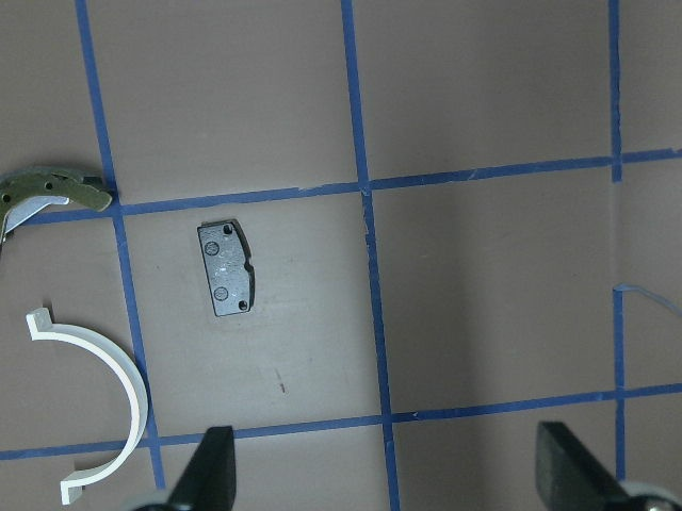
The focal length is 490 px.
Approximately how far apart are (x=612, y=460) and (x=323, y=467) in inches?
11.94

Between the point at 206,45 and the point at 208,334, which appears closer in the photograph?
the point at 206,45

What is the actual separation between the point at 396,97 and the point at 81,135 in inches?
11.67

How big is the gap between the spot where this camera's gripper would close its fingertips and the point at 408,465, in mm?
392

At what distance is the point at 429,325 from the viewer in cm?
49.2

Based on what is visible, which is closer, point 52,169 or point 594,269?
point 52,169

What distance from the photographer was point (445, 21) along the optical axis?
1.476 ft

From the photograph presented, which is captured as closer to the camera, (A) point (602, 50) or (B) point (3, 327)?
(A) point (602, 50)

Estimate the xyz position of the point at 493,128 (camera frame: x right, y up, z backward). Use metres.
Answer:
(0.140, 0.119, -0.464)

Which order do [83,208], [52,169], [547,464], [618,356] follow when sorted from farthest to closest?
1. [618,356]
2. [83,208]
3. [52,169]
4. [547,464]

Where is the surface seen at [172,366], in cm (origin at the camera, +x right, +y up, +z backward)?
(-17.4, -11.2, -49.4)

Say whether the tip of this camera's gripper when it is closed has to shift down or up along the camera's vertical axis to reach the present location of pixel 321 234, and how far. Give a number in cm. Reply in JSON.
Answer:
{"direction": "up", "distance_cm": 7.8}

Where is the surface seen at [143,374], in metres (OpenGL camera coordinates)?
(-0.203, -0.120, -0.495)

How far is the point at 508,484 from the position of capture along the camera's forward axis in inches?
20.40

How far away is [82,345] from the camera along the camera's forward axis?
0.470m

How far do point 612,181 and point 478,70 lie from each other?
0.548 feet

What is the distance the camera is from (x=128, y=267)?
1.570 ft

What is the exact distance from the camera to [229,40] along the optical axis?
0.449 m

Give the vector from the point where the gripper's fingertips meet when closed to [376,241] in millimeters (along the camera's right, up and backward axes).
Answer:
(18, 72, -318)

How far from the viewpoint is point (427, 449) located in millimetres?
511

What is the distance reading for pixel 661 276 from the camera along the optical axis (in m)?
0.488

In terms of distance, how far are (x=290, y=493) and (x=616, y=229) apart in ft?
1.394

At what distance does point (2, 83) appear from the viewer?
451mm

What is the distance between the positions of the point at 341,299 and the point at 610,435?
31.6 centimetres

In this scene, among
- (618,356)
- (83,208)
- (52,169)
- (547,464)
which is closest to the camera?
(547,464)

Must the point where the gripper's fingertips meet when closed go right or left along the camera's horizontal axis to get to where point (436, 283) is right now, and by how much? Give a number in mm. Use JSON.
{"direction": "right", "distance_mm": 77}

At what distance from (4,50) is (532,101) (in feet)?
1.602
